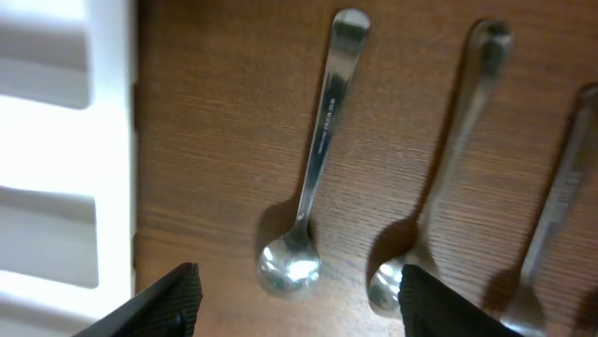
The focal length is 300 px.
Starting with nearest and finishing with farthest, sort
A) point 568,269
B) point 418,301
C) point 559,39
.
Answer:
point 418,301, point 559,39, point 568,269

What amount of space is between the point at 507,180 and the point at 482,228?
3.3 centimetres

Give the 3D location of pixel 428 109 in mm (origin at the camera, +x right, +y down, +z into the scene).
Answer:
(75, -33, 172)

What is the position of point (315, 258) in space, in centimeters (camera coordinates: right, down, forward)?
(1.3, 6.1, 20.3)

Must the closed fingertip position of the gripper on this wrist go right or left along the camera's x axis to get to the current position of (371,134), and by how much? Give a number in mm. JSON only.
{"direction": "right", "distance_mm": 44}

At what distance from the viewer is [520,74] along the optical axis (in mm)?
162

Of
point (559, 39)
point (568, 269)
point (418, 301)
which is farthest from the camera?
point (568, 269)

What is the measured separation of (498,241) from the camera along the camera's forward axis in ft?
0.62

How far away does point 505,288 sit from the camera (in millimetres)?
197

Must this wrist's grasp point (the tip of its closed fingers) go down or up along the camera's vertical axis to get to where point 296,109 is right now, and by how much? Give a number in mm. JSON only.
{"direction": "up", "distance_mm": 69}

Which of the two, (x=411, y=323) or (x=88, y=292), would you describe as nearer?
(x=411, y=323)

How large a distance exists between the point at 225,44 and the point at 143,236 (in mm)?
145

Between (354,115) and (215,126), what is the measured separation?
85mm

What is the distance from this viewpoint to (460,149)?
176mm

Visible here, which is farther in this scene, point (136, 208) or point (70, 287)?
point (136, 208)

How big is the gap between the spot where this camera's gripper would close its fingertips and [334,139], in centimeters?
10.4

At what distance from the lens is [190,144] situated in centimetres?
19.3

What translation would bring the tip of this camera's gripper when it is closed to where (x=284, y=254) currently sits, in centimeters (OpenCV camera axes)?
(-0.8, 2.3, 10.8)

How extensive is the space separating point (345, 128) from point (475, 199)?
0.296ft

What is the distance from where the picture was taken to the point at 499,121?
0.555 feet

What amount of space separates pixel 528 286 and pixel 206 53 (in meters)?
0.25

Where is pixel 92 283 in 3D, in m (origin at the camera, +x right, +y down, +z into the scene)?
(-0.119, 0.068, 0.176)

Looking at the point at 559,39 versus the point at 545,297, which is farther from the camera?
the point at 545,297

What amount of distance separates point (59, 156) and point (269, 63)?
15.7 cm

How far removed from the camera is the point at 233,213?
20.3cm

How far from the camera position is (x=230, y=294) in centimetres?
22.2

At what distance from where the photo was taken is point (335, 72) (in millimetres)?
170
